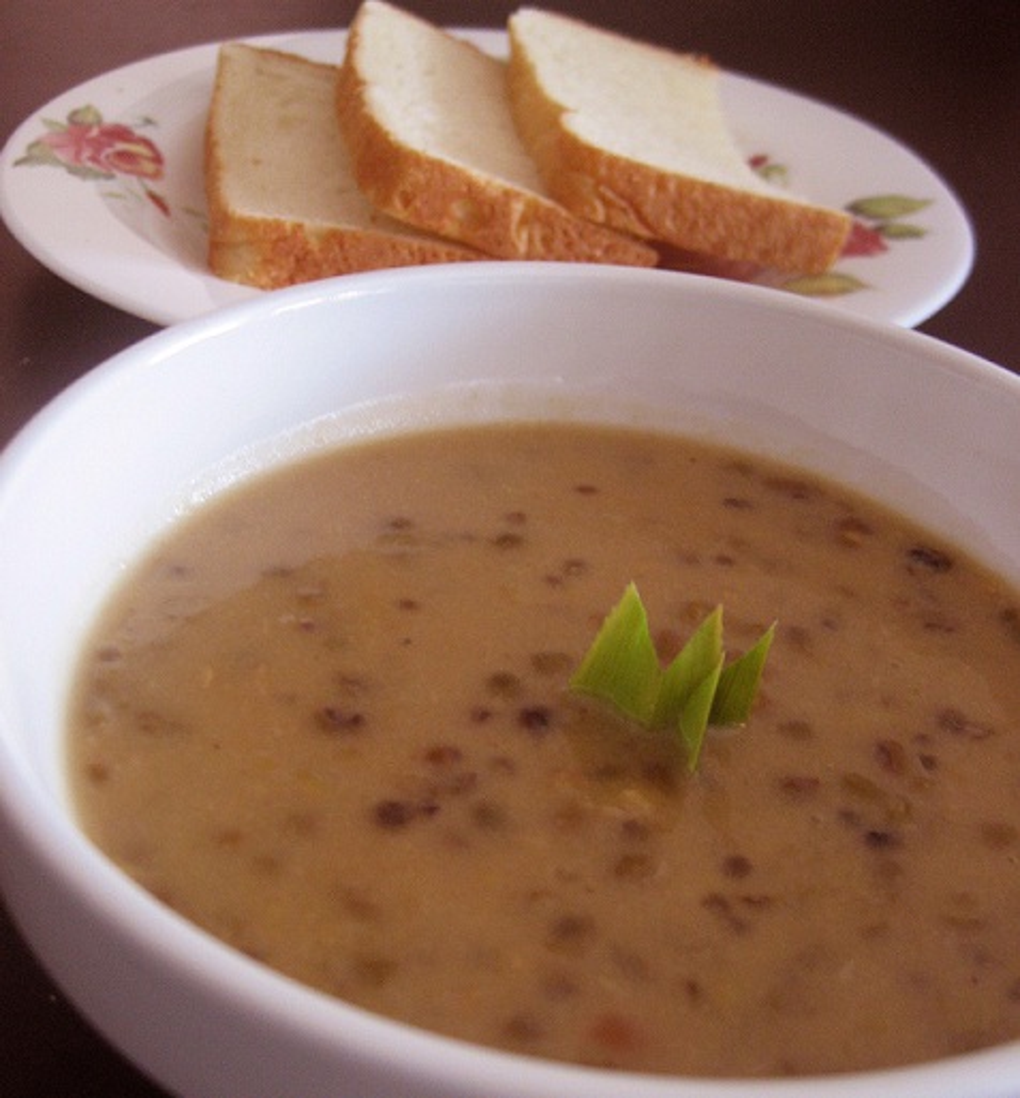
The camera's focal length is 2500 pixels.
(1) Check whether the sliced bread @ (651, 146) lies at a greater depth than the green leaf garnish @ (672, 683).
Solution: Yes
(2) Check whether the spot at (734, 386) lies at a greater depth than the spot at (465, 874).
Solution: Yes
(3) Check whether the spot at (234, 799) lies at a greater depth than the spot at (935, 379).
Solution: No
